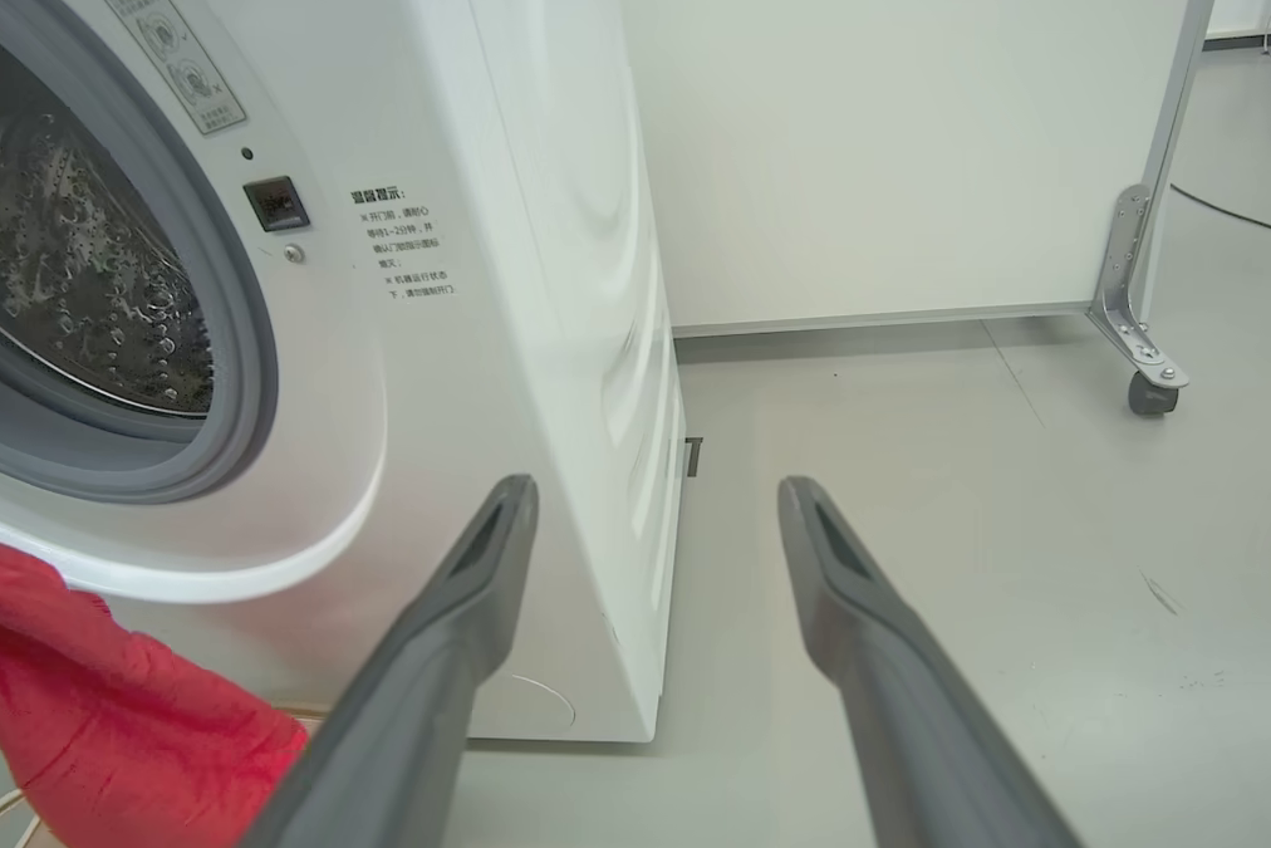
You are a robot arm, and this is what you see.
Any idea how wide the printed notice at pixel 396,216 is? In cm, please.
3.0 centimeters
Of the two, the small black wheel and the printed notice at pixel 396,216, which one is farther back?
The small black wheel
